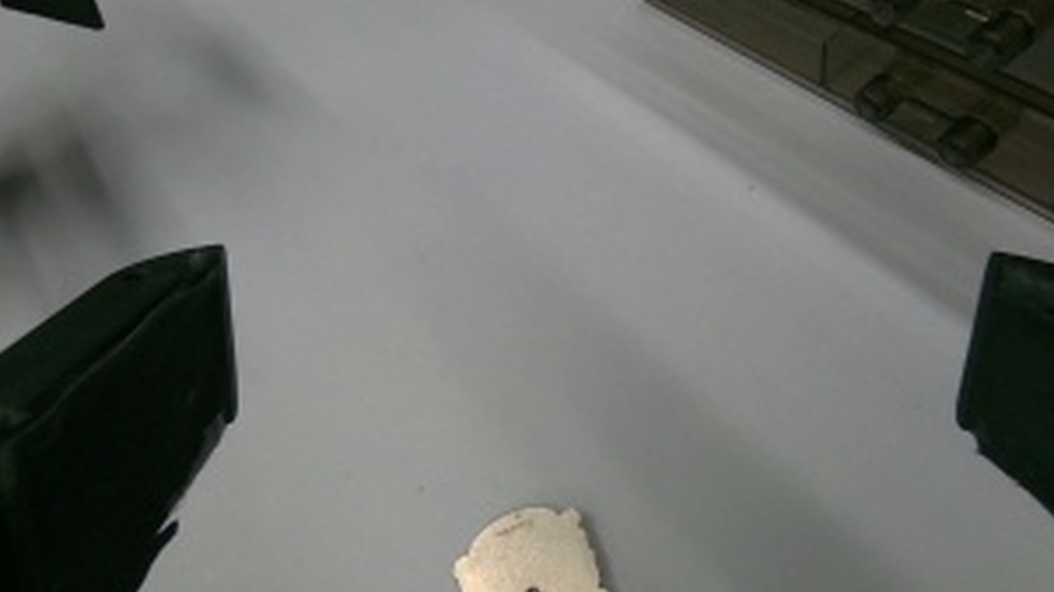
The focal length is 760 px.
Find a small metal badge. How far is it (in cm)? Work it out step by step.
Position in the image: (527, 569)
Edges: (456, 570), (597, 570)
Apparent span = 597 - 456 = 141 px
Actual span ~ 3.5 cm
Distance = focal length * actual span / apparent span = 760 * 3.5 / 141 = 18.9 cm
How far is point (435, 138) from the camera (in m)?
0.273
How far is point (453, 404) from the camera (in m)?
0.213
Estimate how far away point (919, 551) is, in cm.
16.1
